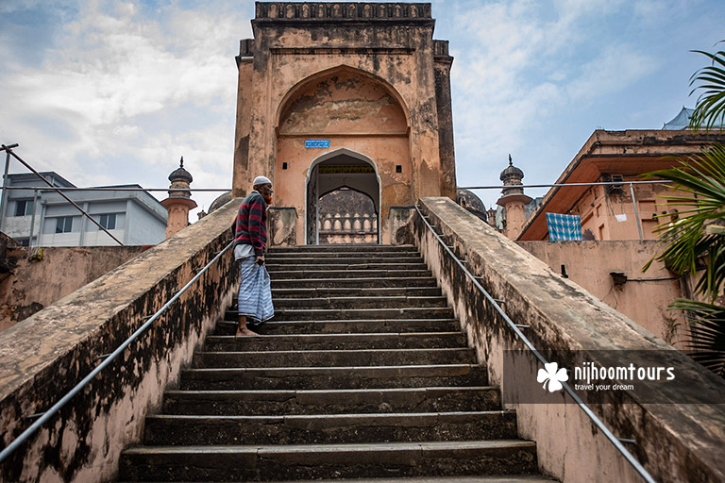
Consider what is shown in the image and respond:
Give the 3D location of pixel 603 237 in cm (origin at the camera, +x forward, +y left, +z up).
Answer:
(1529, -747, 13)

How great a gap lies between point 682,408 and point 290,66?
1063cm

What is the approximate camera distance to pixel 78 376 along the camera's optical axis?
2.85 meters

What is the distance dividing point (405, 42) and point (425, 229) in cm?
612

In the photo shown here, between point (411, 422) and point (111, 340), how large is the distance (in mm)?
2084

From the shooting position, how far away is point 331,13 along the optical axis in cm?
1167

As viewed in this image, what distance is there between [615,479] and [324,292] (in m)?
3.87

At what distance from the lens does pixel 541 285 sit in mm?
3738

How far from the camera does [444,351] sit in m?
4.42

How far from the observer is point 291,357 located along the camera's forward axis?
4.34 m

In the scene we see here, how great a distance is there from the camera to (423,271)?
6637 millimetres

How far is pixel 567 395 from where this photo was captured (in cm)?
294

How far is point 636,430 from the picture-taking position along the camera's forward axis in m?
2.36

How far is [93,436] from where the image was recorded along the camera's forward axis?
9.55 feet

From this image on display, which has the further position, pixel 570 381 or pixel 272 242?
pixel 272 242

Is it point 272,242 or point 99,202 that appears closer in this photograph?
point 272,242

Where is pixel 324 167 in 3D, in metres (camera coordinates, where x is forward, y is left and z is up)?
(14.64, 1.13, 2.20)

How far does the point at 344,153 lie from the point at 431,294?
251 inches

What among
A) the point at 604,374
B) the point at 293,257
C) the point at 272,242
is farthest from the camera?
the point at 272,242

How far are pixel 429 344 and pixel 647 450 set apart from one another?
2.47 m

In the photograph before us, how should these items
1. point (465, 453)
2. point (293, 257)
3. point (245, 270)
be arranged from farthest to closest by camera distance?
point (293, 257), point (245, 270), point (465, 453)

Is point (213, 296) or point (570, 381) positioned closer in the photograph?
point (570, 381)

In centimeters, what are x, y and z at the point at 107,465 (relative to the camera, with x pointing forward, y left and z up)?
(302, 156, -137)
